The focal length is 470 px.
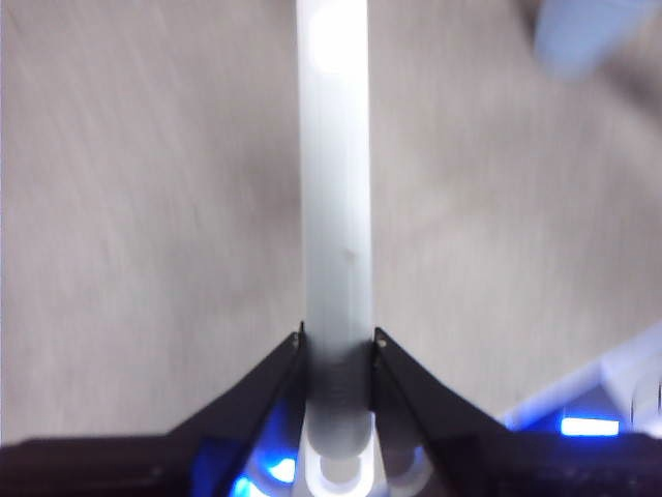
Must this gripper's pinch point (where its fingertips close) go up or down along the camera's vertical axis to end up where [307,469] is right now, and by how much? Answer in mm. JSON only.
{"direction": "down", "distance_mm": 29}

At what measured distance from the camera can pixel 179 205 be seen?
381mm

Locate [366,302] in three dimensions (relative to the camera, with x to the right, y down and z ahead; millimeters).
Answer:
(7, 13, 116)

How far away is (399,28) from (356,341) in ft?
1.277

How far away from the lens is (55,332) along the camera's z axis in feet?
1.160

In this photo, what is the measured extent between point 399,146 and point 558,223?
0.141 m

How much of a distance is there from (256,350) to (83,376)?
0.415 ft

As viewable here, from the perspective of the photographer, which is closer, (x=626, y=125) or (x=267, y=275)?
(x=267, y=275)

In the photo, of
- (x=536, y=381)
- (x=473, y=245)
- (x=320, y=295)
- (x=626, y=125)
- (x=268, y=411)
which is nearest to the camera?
(x=268, y=411)

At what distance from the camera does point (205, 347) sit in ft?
1.147

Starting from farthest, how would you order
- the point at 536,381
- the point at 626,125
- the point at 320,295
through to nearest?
the point at 626,125 > the point at 536,381 > the point at 320,295

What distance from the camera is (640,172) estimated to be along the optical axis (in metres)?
0.386

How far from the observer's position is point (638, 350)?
13.69 inches

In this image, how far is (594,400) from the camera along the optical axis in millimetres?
339

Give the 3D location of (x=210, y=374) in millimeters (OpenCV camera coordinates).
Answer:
(-94, 92, 345)

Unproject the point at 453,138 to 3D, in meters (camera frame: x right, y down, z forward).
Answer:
(0.096, -0.093, 0.396)

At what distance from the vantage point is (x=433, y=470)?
76mm

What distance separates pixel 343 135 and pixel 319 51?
0.066 feet

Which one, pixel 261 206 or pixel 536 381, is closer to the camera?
pixel 536 381

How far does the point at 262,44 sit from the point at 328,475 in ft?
1.297

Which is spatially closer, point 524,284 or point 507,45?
point 524,284

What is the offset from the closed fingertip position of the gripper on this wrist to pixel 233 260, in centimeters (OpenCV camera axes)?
(-8.3, -1.8, 23.5)

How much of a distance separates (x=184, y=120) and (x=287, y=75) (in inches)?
3.83

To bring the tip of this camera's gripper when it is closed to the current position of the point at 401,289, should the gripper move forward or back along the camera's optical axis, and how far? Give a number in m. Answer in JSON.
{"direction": "forward", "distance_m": 0.228}

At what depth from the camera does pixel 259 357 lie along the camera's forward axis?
13.67 inches

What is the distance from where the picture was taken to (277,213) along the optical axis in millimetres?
378

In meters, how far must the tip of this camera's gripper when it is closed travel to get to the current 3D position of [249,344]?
0.231
